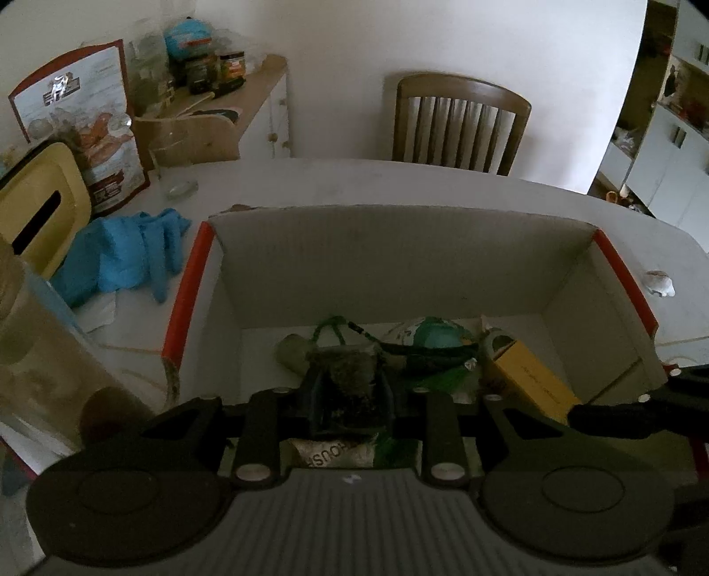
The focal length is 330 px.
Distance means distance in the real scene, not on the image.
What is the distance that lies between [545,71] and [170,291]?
1219 mm

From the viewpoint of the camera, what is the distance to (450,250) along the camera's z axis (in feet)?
0.687

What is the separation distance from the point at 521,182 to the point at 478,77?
68.1cm

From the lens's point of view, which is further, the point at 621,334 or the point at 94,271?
the point at 94,271

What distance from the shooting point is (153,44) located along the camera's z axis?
1.455 feet

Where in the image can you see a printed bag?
(89,115)

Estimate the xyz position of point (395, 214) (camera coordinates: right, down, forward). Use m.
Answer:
(0.026, -0.047, 0.188)

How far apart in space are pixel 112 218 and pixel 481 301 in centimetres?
34.4

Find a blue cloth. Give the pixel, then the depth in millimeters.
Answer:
[129, 253], 256 millimeters

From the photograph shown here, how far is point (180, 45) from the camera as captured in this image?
589 mm

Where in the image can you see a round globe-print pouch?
(437, 332)

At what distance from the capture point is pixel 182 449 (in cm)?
6.3

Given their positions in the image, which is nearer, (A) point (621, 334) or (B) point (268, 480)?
(B) point (268, 480)

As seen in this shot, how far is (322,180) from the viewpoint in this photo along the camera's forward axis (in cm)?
39.3

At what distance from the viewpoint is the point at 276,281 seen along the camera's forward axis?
0.708 feet

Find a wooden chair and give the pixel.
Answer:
[461, 120]

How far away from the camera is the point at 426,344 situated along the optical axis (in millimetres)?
180

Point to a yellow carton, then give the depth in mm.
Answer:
(527,377), 180 mm

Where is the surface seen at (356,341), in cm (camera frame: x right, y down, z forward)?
(0.4, 3.5, 24.6)

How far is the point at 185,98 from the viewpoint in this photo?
23.04 inches

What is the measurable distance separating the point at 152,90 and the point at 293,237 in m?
0.588

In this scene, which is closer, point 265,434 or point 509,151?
point 265,434

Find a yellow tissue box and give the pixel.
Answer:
[40, 213]
